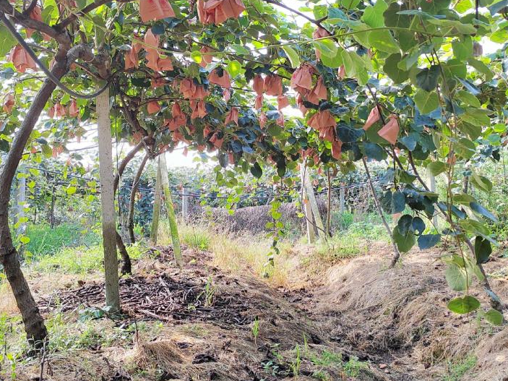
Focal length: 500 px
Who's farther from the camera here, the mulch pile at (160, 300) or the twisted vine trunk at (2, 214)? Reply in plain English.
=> From the camera's viewpoint, the farther of the mulch pile at (160, 300) and the twisted vine trunk at (2, 214) is the mulch pile.
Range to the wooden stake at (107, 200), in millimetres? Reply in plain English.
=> Seen from the camera, the wooden stake at (107, 200) lies at a depth of 3250mm.
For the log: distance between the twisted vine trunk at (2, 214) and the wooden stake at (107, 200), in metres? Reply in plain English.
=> As the crow flies, the twisted vine trunk at (2, 214) to the wooden stake at (107, 200) is 0.767m.
